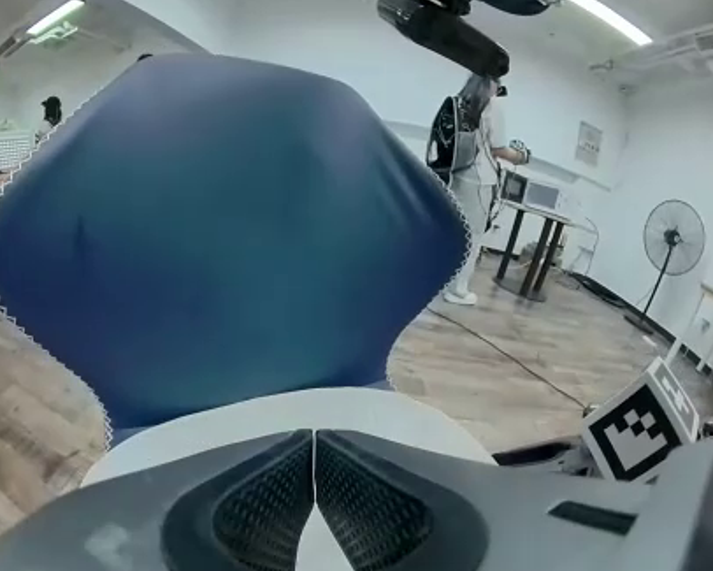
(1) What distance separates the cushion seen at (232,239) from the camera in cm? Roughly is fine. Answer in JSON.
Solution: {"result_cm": 21}
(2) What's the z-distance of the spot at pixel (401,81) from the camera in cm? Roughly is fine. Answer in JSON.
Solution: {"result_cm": 276}
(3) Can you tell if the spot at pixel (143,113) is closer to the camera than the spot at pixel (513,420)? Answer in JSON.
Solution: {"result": true}
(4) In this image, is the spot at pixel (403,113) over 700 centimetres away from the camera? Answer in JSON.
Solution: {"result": false}
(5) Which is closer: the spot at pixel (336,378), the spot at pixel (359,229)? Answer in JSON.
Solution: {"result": "spot at pixel (359,229)"}
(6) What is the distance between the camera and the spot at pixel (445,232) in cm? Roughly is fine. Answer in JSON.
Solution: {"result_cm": 32}
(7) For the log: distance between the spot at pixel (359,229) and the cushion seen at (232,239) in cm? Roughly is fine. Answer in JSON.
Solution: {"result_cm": 13}
